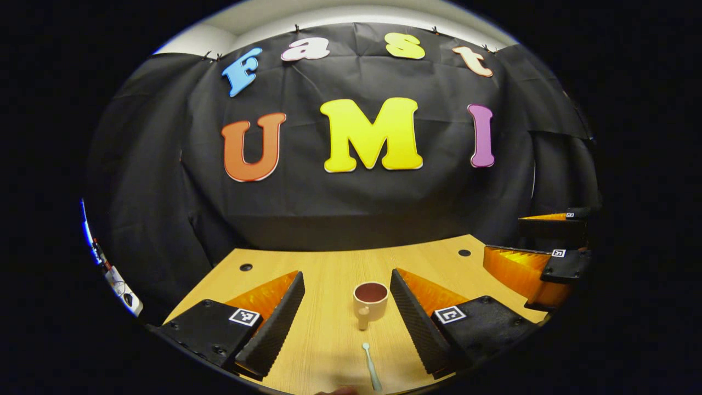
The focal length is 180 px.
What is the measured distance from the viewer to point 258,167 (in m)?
0.627

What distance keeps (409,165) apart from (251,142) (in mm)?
648

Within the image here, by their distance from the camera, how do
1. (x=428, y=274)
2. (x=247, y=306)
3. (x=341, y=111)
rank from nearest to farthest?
(x=247, y=306)
(x=428, y=274)
(x=341, y=111)

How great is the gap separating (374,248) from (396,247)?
3.43 inches

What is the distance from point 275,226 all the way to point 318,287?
0.334 m

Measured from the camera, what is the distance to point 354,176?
2.027ft

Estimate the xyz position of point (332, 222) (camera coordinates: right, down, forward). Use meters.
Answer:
(-0.061, 0.090, 0.629)

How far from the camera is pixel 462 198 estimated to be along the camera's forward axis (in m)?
0.642

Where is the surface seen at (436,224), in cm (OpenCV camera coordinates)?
(36.4, 11.1, 66.3)

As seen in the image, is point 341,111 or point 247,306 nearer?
point 247,306

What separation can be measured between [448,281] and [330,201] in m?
0.493

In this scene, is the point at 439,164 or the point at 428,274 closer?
the point at 428,274

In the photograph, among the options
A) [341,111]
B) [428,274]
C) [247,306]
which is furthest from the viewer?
[341,111]

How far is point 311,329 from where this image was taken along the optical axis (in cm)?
26.1

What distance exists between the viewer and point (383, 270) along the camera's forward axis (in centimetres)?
48.2

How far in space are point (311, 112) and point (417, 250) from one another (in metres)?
0.714

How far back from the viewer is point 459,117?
58.2cm

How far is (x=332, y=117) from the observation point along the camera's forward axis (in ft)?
1.942

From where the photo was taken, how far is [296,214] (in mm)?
631

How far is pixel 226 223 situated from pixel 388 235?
695 mm

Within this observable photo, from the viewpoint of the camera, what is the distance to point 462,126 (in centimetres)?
58.6

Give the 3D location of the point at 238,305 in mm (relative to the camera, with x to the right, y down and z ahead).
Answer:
(-65, 69, 69)

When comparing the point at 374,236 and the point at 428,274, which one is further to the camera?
the point at 374,236
